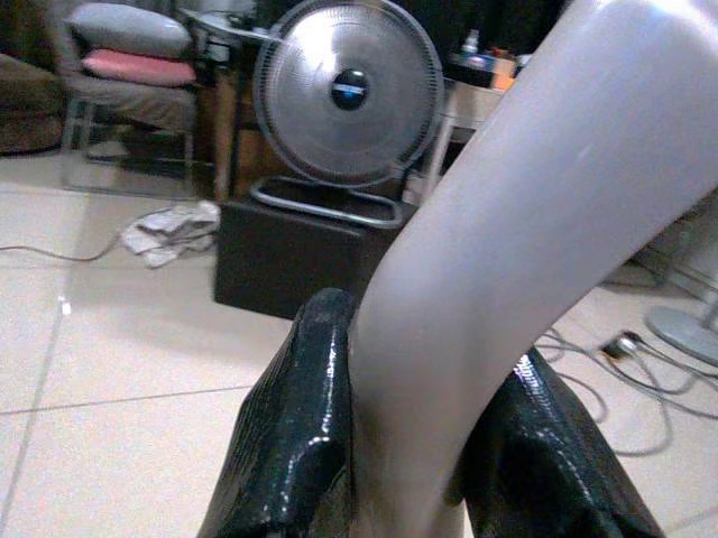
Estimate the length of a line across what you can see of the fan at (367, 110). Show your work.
True size ~ 41.1 cm
Endpoints: (255, 87), (435, 124)
Size in the image = sqrt((435 - 255)**2 + (124 - 87)**2) = 184 px
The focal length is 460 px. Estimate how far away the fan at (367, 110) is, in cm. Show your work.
Depth = focal length * true size / size in the image = 460 * 41.1 / 184 = 102.8 cm
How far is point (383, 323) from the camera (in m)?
0.062
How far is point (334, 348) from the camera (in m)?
0.063
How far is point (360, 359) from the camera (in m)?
0.065
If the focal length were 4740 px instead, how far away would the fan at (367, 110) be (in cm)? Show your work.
Depth = focal length * true size / size in the image = 4740 * 41.1 / 184 = 1058.8 cm
